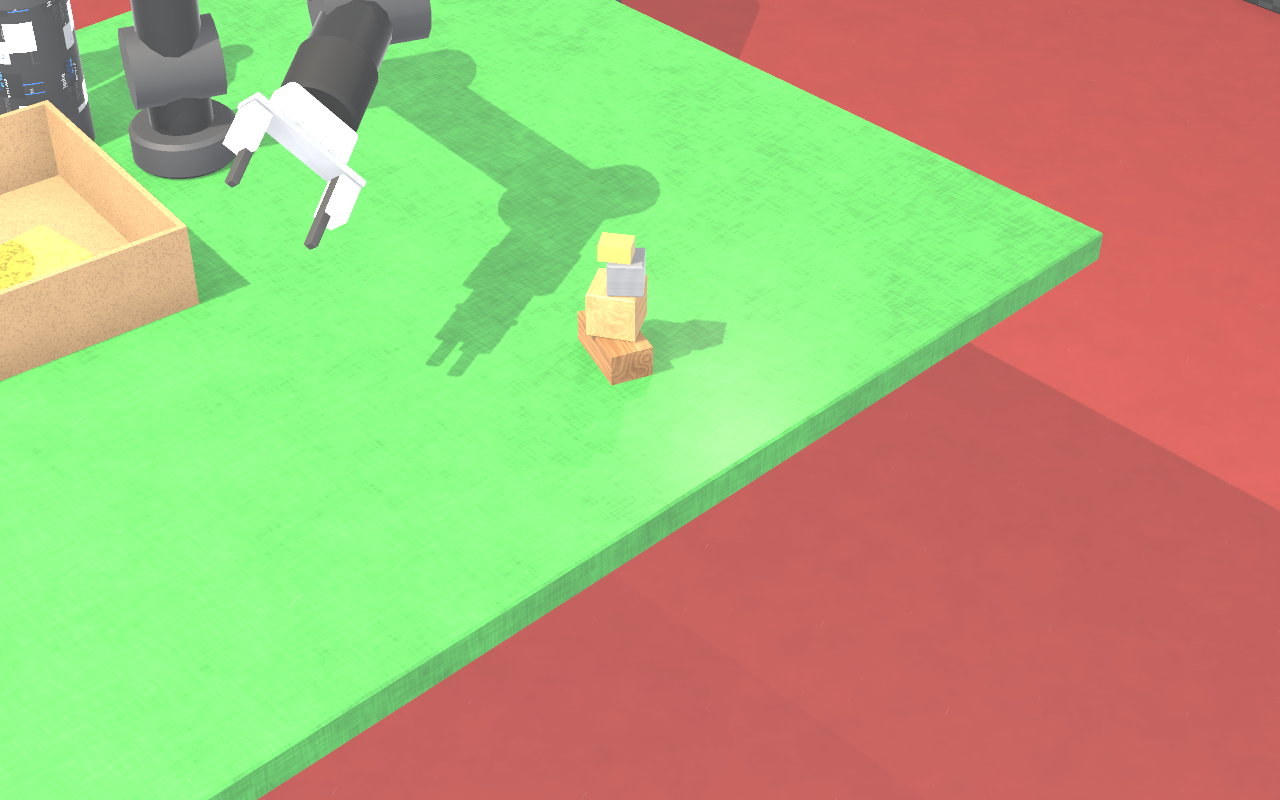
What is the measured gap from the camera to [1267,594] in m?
2.502

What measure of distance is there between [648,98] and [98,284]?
1.934 feet

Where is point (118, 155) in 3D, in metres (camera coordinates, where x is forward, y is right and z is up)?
(1.799, -0.478, 0.224)

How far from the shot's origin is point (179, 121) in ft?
5.742

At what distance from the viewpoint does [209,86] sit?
68.26 inches

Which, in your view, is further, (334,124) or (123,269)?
(123,269)

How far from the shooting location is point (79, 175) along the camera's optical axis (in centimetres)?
171.9

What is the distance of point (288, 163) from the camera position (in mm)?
1789

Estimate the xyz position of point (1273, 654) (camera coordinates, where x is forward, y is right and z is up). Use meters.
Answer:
(2.417, 0.780, -0.313)

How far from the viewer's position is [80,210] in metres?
1.719

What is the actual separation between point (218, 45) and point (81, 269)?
0.294m

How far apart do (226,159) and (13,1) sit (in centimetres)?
22.5

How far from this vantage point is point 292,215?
171.9 cm

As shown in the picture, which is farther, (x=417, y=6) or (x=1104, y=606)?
(x=1104, y=606)

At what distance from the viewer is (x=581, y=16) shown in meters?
2.024

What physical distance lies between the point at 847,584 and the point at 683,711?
30.8 cm
